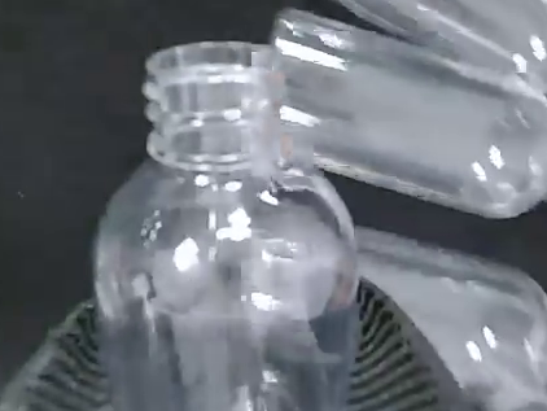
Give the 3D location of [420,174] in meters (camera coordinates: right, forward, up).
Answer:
(0.050, 0.203, 0.011)

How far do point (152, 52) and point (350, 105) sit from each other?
7.3 cm

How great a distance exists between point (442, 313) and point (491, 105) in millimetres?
72

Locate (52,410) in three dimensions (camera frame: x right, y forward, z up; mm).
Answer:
(-42, 111, -39)

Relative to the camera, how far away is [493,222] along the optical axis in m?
0.212

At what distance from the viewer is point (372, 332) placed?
0.136 meters

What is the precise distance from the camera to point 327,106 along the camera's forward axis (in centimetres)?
20.2

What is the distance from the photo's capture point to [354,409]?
0.391 feet

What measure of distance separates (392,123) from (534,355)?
8.9 cm

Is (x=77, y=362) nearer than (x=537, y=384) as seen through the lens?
Yes

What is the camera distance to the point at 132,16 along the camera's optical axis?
0.212m

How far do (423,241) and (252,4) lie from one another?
105mm

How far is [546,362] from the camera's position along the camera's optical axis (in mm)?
193

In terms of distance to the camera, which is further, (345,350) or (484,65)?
(484,65)

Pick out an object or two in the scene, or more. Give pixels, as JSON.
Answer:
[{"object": "clear bottle", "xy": [227, 232]}]

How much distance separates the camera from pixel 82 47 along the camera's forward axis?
0.209 m

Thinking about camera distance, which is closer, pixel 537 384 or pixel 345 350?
pixel 345 350

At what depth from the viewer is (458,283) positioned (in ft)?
0.638
